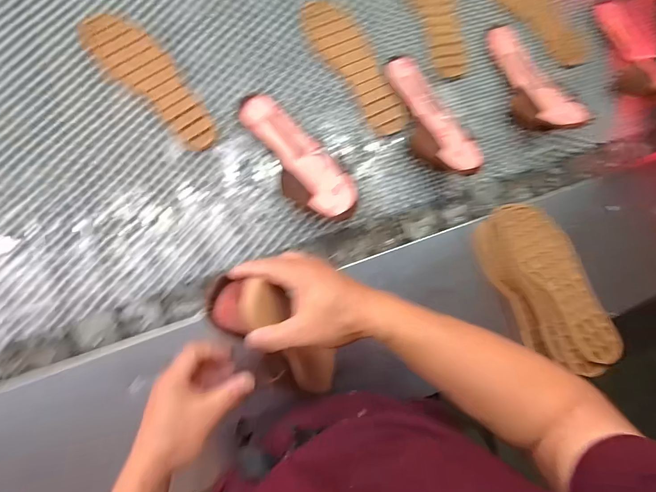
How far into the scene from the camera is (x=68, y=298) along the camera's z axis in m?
0.521

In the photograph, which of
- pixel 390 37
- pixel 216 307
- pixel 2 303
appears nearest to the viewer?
pixel 216 307

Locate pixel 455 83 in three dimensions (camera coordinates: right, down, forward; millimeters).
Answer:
(234, -298, 620)

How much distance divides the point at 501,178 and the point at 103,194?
661 mm

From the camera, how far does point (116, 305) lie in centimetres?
52.3

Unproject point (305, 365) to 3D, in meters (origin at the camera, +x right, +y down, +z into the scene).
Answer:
(-0.026, 0.145, 0.436)

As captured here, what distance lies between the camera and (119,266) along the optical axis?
1.752 feet

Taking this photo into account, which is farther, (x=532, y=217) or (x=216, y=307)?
(x=532, y=217)

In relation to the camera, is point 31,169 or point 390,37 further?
point 390,37

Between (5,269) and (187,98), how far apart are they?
355 mm

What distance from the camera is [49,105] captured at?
0.533 metres

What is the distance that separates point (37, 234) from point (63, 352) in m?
0.175

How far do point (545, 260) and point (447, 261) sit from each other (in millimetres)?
148

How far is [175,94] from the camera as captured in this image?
1.789 feet

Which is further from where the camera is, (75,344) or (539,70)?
(539,70)

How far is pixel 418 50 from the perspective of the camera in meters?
0.611

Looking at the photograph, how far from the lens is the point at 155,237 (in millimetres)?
546

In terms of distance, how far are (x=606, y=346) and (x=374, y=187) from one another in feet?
1.379

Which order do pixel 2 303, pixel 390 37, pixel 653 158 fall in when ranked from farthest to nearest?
pixel 653 158 > pixel 390 37 > pixel 2 303

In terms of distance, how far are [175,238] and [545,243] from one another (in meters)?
0.571

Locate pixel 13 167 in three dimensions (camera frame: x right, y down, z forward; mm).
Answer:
(-458, -115, 522)

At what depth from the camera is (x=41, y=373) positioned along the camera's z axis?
19.92 inches

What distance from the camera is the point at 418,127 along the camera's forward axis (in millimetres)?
535
